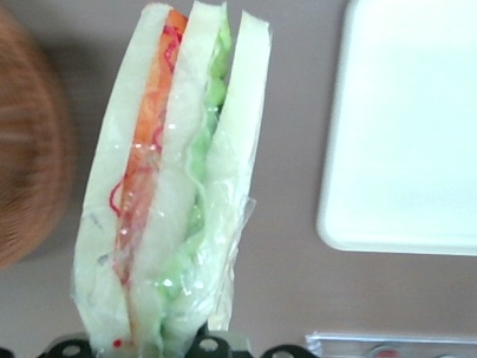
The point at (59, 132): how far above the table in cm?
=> 5.7 centimeters
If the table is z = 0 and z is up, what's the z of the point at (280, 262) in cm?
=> 0.0 centimeters
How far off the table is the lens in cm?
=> 42.7 centimeters
